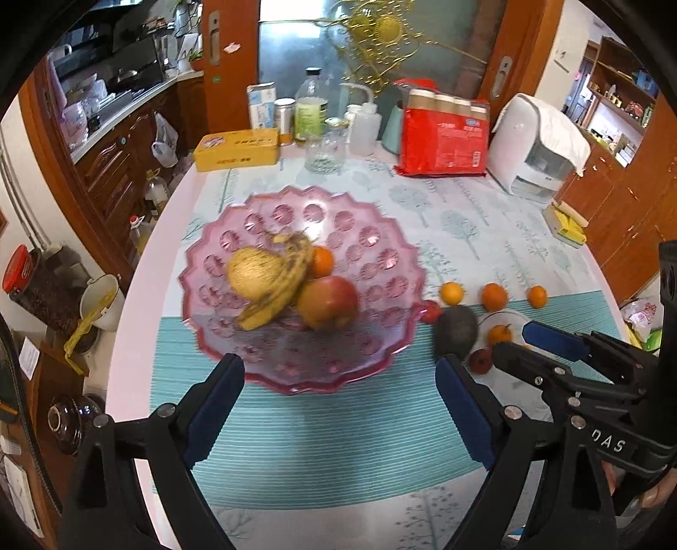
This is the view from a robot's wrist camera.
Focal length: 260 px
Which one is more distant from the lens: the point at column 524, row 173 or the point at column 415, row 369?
point at column 524, row 173
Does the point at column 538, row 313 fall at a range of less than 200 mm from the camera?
No.
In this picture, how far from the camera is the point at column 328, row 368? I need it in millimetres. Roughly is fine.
240
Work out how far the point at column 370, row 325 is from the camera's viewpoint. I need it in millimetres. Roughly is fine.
291
